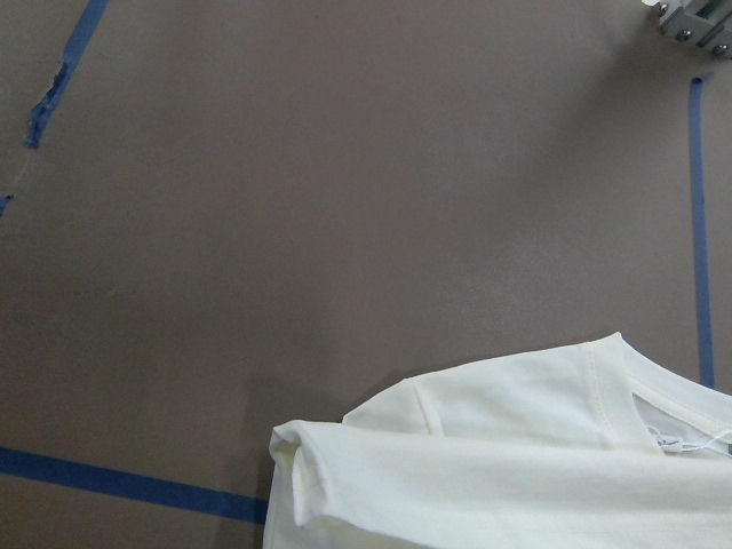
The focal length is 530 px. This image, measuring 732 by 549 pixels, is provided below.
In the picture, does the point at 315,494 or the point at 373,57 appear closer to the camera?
the point at 315,494

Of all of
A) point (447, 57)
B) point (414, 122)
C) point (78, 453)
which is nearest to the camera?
point (78, 453)

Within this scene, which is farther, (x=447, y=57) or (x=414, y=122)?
(x=447, y=57)

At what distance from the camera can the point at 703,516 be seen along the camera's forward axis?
281 mm

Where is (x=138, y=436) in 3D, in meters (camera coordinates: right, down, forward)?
(-0.101, 0.070, 0.235)

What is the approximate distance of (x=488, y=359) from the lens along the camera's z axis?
28.5 cm

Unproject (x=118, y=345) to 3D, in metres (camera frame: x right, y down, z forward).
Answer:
(-0.115, 0.032, 0.246)

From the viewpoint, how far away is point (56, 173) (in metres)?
0.266

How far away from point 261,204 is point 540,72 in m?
0.217

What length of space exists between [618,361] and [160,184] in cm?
26.8

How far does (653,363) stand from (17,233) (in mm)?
345

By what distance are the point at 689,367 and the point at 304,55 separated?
29.6 cm

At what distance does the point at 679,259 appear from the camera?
0.339 m

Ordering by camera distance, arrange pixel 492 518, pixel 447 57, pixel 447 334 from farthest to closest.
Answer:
pixel 447 57
pixel 447 334
pixel 492 518

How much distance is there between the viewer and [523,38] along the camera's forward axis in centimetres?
37.1

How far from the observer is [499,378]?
28.3 centimetres

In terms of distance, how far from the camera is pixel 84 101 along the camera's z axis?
0.282 metres

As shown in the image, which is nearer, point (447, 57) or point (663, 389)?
point (663, 389)

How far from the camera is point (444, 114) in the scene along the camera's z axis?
333 mm

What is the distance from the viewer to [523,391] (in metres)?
0.283

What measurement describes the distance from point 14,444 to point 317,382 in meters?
0.132

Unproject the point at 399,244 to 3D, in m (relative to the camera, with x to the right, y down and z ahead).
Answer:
(0.018, -0.019, 0.296)

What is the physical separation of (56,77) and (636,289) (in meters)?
0.351
